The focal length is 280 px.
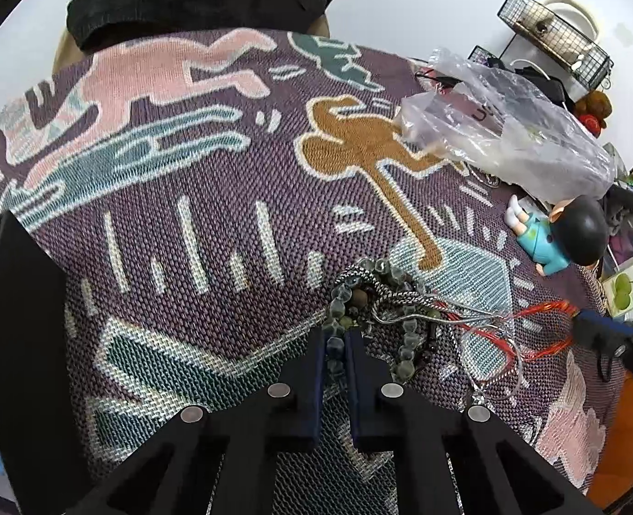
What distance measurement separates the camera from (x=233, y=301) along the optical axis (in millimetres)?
131

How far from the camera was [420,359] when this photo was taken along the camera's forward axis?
0.14 metres

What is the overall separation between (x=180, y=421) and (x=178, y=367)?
52mm

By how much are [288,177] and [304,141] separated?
42mm

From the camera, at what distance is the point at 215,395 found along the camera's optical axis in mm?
108

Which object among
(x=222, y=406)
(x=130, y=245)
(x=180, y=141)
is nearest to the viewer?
(x=222, y=406)

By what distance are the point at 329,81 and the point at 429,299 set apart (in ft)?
0.82

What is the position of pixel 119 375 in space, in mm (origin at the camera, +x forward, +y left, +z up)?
(98, 92, -53)

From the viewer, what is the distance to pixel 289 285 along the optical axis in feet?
0.47

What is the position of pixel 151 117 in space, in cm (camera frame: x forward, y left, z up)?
(18.1, 13.6, 11.4)

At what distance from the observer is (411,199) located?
199 mm

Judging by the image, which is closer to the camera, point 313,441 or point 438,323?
point 313,441

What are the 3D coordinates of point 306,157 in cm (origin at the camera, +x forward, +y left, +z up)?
(19.2, 0.7, 7.0)

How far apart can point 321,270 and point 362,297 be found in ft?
0.09

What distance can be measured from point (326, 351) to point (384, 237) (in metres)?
0.09

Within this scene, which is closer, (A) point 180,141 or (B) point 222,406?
(B) point 222,406

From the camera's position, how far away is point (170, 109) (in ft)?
0.62

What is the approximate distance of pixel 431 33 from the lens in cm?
62.1

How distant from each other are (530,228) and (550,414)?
0.17 meters

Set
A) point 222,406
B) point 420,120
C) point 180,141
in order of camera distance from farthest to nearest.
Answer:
point 420,120, point 180,141, point 222,406

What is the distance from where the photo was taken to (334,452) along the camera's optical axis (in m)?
0.11

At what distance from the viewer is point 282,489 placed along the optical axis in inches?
3.63

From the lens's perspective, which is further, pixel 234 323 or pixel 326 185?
pixel 326 185
